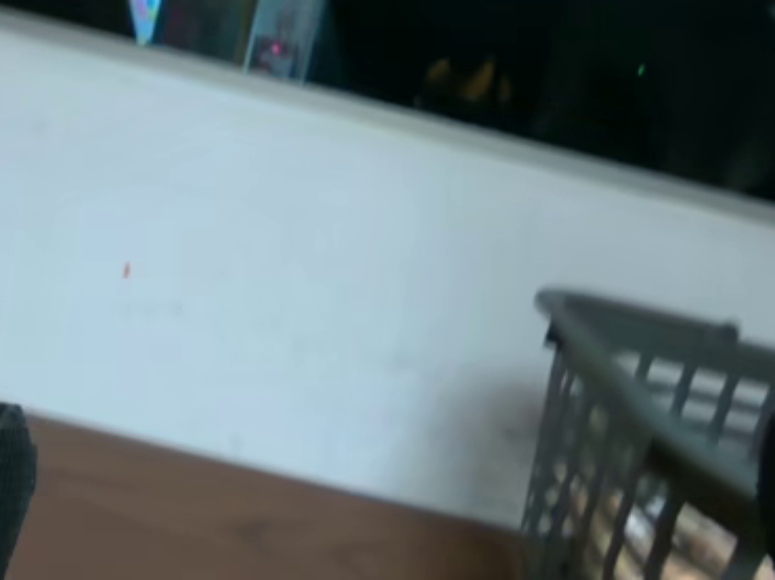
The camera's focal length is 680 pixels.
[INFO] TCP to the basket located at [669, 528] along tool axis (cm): 13.4
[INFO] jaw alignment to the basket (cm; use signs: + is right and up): [13.9, -18.8]
